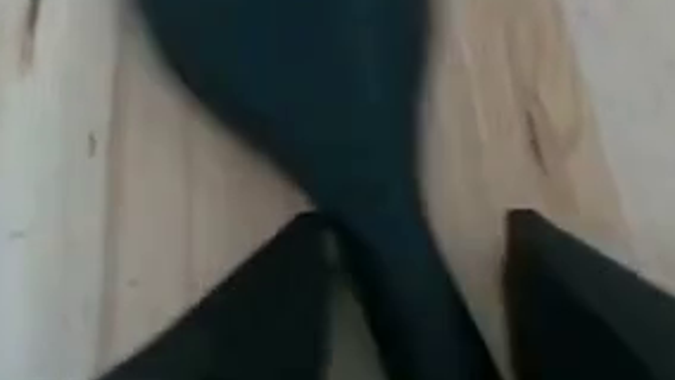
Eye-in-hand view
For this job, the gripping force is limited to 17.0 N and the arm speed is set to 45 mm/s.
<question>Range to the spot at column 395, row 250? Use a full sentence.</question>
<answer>The estimated depth of the spot at column 395, row 250 from the camera is 9.8 cm.</answer>
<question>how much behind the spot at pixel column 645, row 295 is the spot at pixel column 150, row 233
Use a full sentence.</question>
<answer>From the viewpoint, the spot at pixel column 150, row 233 is farther than the spot at pixel column 645, row 295 by approximately 3.0 cm.</answer>
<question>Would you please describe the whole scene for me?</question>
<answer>A dark utensil-like object, broad at the top and narrowing towards the bottom, lies on a light wooden surface with visible grain. Two black gripper fingers reach in from the lower edge, one on either side of its narrow part. The picture is rather blurry.</answer>
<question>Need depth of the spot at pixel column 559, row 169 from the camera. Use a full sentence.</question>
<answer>The camera sees the spot at pixel column 559, row 169 at a depth of 10.4 cm.</answer>
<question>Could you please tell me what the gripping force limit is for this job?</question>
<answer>The gripping force is limited to 17.0 N.</answer>
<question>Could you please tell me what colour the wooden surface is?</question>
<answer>Pale tan</answer>
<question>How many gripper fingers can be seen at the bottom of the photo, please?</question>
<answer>Two gripper fingers can be seen.</answer>
